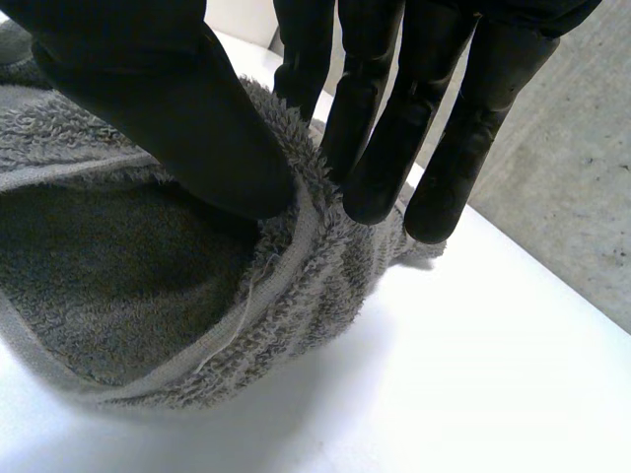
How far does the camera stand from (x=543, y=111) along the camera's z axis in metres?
0.561

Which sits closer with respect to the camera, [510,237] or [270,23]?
[510,237]

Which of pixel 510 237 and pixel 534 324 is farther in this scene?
pixel 510 237

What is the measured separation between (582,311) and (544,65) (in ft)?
1.145

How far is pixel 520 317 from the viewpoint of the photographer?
39.9 cm

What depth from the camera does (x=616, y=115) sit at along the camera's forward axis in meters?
0.509

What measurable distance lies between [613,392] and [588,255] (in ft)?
0.772

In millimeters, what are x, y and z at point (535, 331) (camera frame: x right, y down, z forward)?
(228, 100, 393)

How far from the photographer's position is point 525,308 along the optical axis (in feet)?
1.389

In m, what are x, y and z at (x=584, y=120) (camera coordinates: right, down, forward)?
(0.376, -0.156, 0.532)

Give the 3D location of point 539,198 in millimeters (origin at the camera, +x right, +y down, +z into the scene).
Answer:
(340, -52, 576)

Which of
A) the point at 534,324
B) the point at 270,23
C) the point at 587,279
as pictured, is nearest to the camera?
the point at 534,324

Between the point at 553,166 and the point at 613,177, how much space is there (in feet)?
0.241

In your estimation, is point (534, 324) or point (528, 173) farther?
point (528, 173)

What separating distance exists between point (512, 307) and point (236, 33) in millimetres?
731

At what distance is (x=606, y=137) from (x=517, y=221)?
0.158 m

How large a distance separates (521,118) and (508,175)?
0.283 ft

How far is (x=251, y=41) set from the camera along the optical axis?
840mm

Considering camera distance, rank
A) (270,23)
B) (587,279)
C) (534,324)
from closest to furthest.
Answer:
(534,324), (587,279), (270,23)

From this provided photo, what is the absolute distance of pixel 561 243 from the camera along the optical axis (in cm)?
56.4

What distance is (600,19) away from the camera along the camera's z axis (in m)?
0.510

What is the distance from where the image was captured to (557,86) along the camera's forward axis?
54.8cm

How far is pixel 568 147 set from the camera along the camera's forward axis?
54.6 cm
